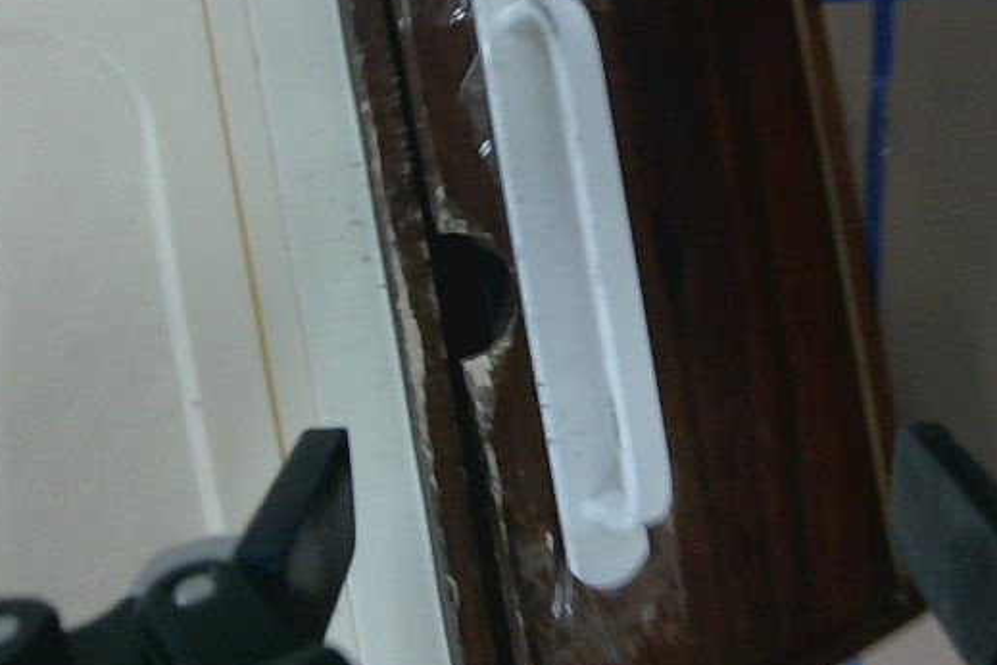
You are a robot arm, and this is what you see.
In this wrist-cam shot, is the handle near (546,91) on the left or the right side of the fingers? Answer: I'm going with left.
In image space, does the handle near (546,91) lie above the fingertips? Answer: Yes.
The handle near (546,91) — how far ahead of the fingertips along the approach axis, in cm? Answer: Approx. 13.0 cm.
